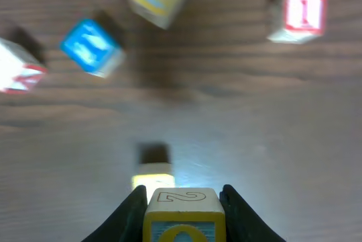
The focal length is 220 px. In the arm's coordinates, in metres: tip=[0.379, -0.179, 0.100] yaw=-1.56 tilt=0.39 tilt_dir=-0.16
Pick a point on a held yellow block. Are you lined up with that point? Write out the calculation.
Held yellow block: pixel (183, 216)
Going straight down, the gripper lands at: (178, 198)
Offset right in the picture ≈ 0.000 m
Offset up in the picture ≈ 0.005 m (as if seen from straight overhead; perspective puts the point's pixel below the landing spot)
Picture right, in the arm's axes = (cos(yaw), sin(yaw)) = (cos(-1.56), sin(-1.56)) = (0.011, -1.000)
Picture up, in the arm's axes = (-sin(yaw), cos(yaw)) = (1.000, 0.011)
Move = offset right × picture right + offset up × picture up = 0.000 × (0.011, -1.000) + 0.005 × (1.000, 0.011) = (0.005, 0.000) m
Target = tip + move = (0.379, -0.179) + (0.005, 0.000) = (0.384, -0.179) m
Distance to move = √(0.005² + 0.000²) = 0.005 m
Lined up (within 0.02 m)? 0.005 < 0.02, so yes
